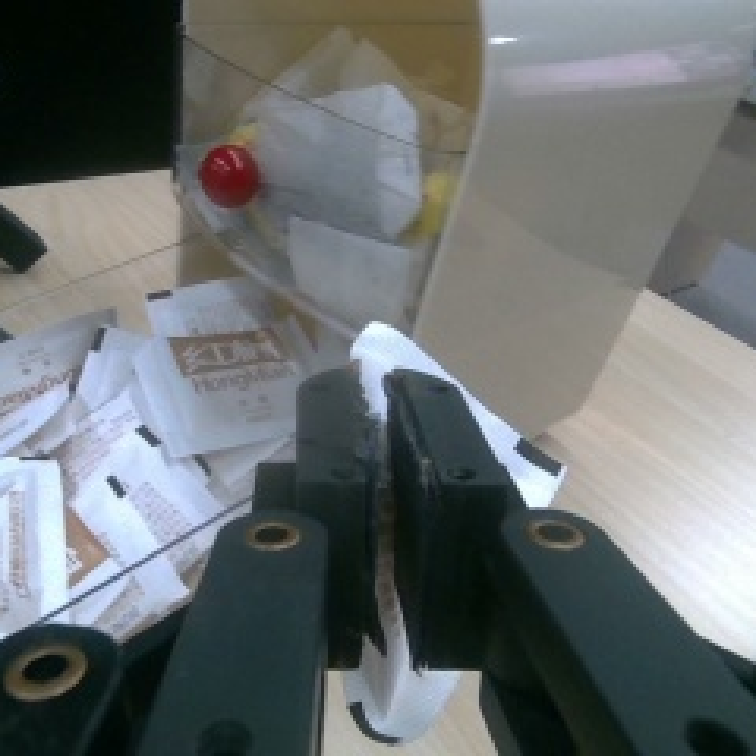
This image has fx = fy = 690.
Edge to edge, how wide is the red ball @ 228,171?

0.7 in.

